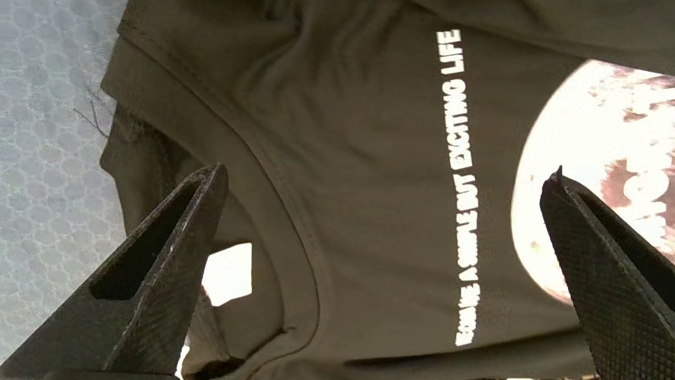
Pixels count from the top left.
How far off is point column 317, row 297 from whoever took this picture? Report lengths in centimeters. Round it.
~19 centimetres.
Could you estimate how far point column 282, row 50 is from the camera? Report lengths in centimeters. Round it.
~15 centimetres.
Say which is nearer to the lens: point column 540, row 276 or point column 95, row 205.
Point column 95, row 205.
Need depth of point column 187, row 59 from the camera. Report lengths in centimeters. Round it.
~14 centimetres.
